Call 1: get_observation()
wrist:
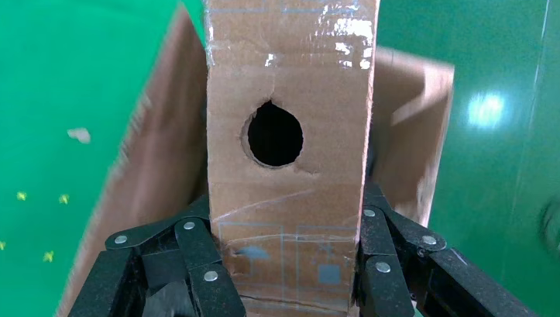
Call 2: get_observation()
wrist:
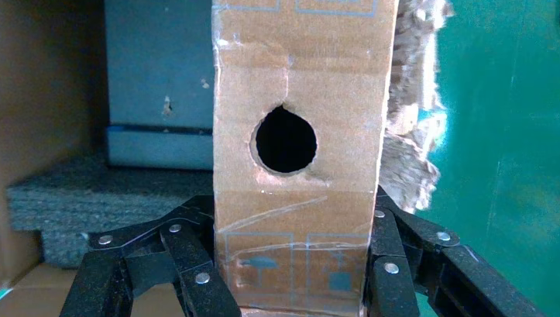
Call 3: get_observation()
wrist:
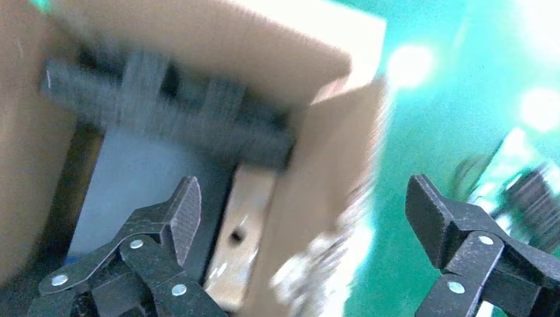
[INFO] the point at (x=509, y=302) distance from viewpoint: 9.6 centimetres
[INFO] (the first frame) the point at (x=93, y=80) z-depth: 51.8 centimetres
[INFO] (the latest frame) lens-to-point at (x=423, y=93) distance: 42.4 centimetres
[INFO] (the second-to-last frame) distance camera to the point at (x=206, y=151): 35.4 centimetres
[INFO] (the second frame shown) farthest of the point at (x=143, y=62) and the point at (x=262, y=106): The point at (x=143, y=62)
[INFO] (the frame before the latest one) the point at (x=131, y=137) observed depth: 34.2 centimetres
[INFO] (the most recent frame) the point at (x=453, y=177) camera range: 44.2 centimetres
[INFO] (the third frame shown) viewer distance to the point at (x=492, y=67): 44.0 centimetres
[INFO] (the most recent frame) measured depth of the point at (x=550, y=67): 46.0 centimetres
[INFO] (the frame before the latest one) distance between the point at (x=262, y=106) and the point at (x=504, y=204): 44.5 centimetres
